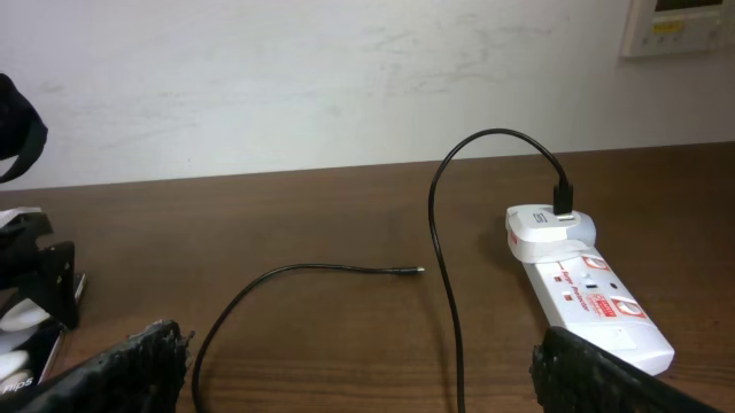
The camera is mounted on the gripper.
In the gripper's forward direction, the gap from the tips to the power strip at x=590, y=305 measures 15.5 cm.
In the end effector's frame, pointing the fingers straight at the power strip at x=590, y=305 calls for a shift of 17.2 cm right and 11.6 cm down.
